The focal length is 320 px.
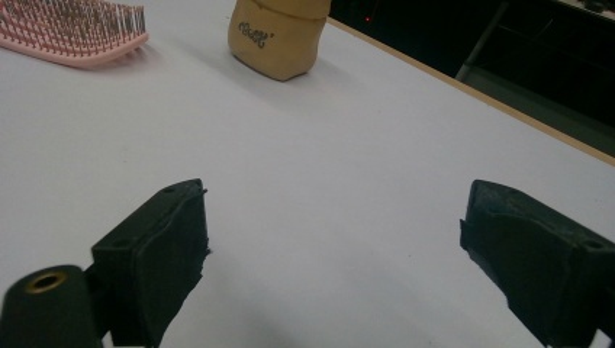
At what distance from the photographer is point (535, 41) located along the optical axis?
4.426 feet

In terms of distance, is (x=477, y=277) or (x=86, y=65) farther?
(x=86, y=65)

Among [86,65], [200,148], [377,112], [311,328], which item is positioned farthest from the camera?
[377,112]

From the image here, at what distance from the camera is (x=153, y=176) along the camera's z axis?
173 millimetres

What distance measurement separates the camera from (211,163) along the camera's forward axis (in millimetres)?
191

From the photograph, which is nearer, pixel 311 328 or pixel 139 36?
pixel 311 328

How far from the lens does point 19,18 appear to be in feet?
0.769

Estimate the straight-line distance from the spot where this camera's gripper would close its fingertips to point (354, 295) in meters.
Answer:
0.065

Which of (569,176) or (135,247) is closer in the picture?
(135,247)

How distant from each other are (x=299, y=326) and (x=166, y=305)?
79mm

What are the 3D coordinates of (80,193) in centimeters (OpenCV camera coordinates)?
(-11.2, 1.0, 15.5)

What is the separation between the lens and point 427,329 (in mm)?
146

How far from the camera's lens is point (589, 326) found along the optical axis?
63mm

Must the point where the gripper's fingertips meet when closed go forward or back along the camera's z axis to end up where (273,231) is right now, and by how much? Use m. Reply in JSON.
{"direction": "forward", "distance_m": 0.053}

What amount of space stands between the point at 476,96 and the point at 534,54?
1.274 m

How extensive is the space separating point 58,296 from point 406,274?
15.2 centimetres

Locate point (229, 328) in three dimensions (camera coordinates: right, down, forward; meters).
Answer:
(-0.031, 0.063, 0.127)

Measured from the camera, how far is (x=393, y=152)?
0.248 meters

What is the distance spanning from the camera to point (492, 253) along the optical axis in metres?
0.084

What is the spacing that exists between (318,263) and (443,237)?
0.085 metres

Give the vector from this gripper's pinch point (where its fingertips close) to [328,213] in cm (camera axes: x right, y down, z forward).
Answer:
(0.4, 1.7, 7.2)

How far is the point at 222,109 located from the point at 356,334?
0.575ft

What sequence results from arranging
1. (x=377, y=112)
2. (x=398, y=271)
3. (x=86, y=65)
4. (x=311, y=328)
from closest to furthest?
1. (x=311, y=328)
2. (x=398, y=271)
3. (x=86, y=65)
4. (x=377, y=112)

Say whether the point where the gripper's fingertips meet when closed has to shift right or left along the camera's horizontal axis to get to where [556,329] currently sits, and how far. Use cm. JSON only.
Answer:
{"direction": "right", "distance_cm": 4.3}

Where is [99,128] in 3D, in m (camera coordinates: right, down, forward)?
(-0.126, -0.028, 0.190)

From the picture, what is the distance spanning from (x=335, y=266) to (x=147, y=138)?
0.137m

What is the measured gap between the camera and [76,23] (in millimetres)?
241
